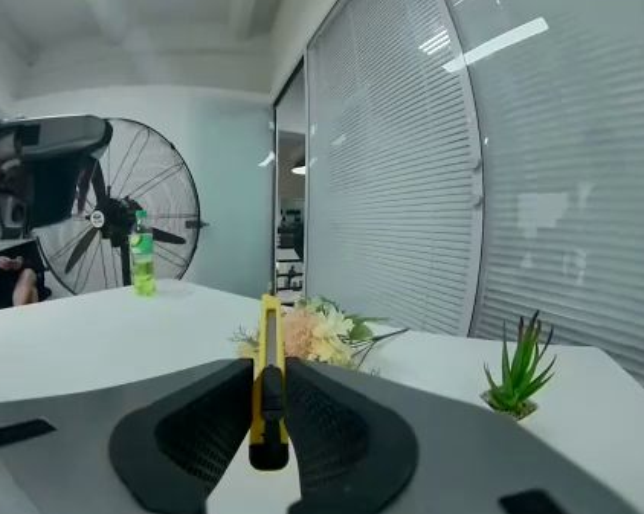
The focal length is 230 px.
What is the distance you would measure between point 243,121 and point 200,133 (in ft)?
1.55

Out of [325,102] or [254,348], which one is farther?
[325,102]

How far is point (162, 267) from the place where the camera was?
74.2cm

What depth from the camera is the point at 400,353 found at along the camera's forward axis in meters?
0.37

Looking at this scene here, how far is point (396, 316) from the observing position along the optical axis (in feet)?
2.96

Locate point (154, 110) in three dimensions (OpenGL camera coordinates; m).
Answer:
(-1.609, 1.489, -1.651)

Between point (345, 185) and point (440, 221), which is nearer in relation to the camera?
point (440, 221)

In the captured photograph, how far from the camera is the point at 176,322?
1.328ft

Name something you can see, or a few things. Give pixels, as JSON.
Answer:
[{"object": "utility knife", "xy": [266, 366]}]

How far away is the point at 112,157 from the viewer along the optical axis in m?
0.60

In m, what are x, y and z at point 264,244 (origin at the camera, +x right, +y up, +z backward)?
(-0.606, 0.129, -2.400)

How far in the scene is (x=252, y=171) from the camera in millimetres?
2206

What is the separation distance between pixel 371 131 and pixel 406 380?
98.6 centimetres

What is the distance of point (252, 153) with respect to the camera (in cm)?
217.8

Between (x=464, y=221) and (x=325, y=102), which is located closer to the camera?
(x=464, y=221)

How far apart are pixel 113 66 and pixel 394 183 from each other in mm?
3027

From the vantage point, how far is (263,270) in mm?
2447

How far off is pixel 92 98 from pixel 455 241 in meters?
3.18
